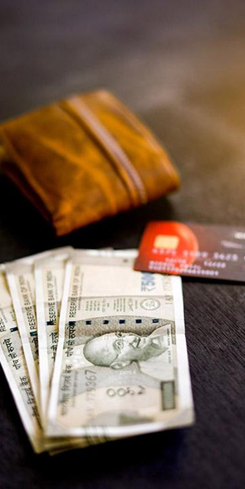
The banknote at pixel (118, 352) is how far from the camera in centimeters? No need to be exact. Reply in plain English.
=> I'd estimate 44 centimetres.
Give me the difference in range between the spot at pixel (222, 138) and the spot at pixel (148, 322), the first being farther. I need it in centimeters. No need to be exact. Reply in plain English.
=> Depth difference is 15 centimetres.
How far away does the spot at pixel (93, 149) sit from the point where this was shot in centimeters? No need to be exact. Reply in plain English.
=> That's 53 centimetres.
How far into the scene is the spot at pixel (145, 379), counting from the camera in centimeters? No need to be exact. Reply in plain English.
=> 42 centimetres, roughly.
